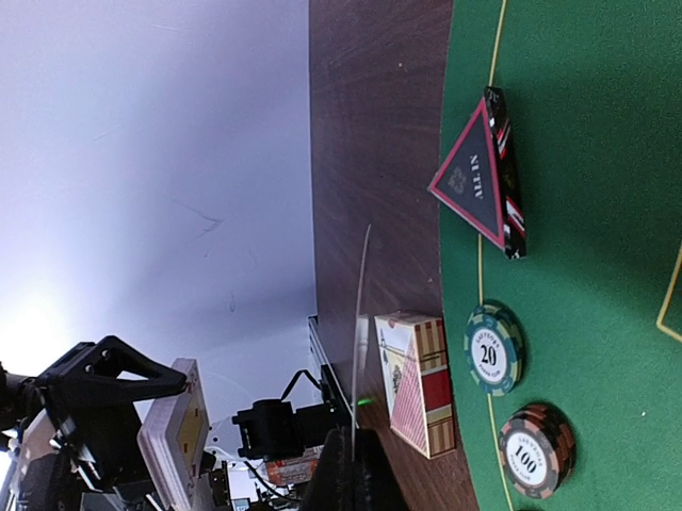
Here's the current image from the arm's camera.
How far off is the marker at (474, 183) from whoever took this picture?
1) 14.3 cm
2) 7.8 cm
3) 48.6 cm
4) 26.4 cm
1

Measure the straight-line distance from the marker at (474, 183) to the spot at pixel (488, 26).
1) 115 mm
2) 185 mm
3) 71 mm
3

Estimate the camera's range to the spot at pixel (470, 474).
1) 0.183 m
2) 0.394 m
1

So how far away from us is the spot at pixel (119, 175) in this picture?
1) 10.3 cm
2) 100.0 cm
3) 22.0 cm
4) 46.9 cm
4

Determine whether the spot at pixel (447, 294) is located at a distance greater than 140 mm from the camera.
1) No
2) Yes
2

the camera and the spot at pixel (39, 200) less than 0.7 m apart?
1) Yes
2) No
1

